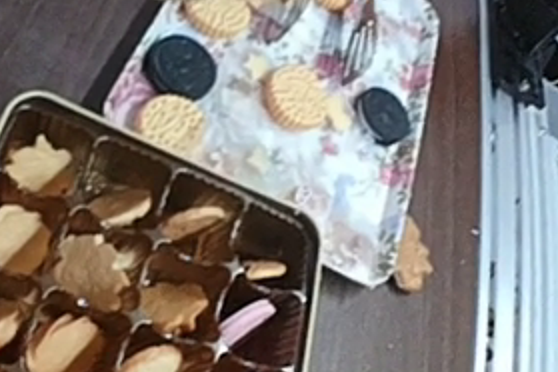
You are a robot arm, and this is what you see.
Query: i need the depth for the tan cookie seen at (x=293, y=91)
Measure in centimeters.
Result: 45.8 centimeters
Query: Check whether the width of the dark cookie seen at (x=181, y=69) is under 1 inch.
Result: no
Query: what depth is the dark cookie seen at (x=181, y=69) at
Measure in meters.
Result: 0.425 meters
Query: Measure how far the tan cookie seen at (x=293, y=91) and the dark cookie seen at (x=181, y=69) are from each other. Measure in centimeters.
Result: 8.1 centimeters
